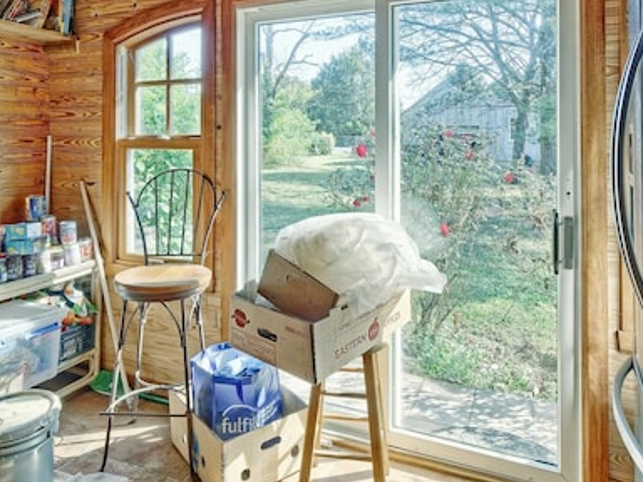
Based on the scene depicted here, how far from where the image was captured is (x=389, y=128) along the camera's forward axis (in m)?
2.37

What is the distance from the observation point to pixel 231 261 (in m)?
2.72

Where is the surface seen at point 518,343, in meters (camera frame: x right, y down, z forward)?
(0.76, 0.40, 2.29)

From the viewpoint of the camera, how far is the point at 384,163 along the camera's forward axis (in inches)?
93.6

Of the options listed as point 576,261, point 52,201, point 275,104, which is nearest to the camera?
point 576,261

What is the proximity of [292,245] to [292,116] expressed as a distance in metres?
0.94

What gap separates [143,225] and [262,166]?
2.44ft

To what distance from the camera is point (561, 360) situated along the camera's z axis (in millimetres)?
2187

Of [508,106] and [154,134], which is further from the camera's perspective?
[154,134]

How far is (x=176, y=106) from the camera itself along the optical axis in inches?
114

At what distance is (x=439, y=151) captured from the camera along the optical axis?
2.33 metres

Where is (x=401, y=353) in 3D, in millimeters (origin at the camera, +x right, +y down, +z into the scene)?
(334, 479, 2474)

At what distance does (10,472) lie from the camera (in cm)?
181

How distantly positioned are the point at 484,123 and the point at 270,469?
5.15 feet

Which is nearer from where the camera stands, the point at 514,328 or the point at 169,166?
the point at 514,328

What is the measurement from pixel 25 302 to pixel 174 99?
4.11ft

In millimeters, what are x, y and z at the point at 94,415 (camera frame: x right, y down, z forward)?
(-1117, 859, 2779)

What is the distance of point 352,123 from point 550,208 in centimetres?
86

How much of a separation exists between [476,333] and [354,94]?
1.11 m

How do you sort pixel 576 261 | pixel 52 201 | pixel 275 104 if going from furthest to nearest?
pixel 52 201
pixel 275 104
pixel 576 261

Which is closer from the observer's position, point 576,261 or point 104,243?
point 576,261

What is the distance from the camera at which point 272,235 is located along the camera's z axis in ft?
8.92

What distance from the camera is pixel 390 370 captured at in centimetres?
246
